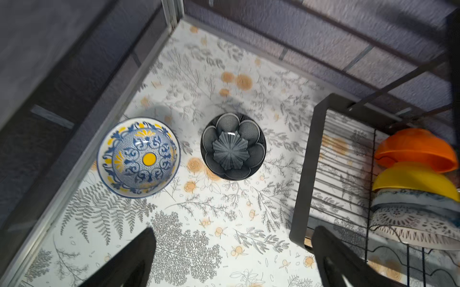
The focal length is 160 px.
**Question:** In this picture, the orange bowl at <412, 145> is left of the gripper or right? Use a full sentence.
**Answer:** To reach the orange bowl, the hand has to go right.

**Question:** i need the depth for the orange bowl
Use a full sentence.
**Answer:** The distance between the camera and the orange bowl comes out to 29.4 centimetres.

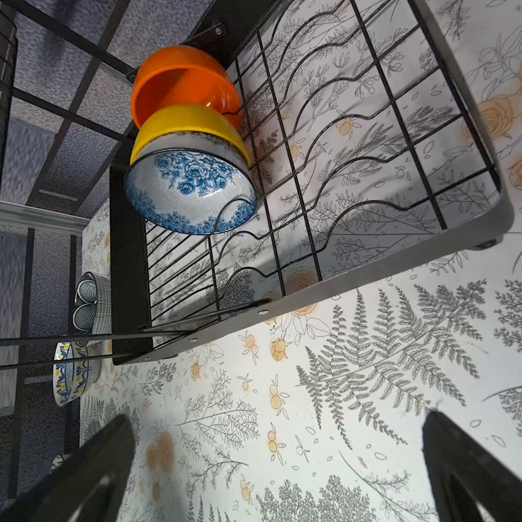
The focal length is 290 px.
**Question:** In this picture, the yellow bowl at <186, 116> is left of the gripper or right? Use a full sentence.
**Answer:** To reach the yellow bowl at <186, 116>, the hand has to go left.

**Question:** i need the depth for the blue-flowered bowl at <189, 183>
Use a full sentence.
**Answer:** The distance between the camera and the blue-flowered bowl at <189, 183> comes out to 31.9 centimetres.

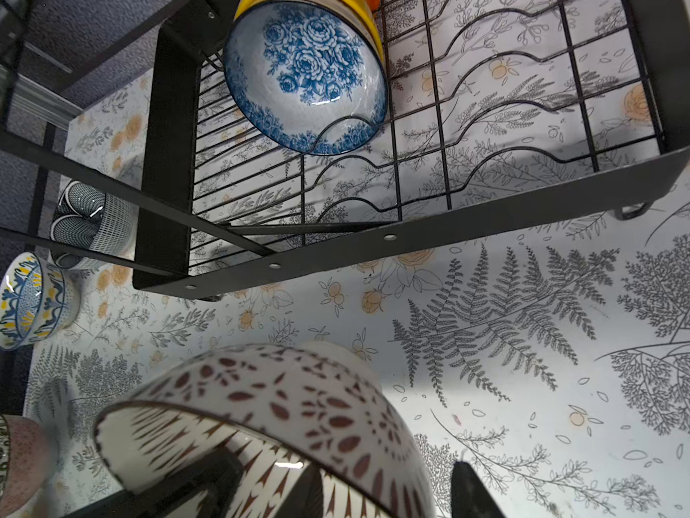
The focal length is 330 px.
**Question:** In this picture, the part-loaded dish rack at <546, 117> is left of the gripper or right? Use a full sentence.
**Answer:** To reach the part-loaded dish rack, the hand has to go right.

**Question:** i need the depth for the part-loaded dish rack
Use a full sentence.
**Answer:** The distance between the camera and the part-loaded dish rack comes out to 24.1 centimetres.

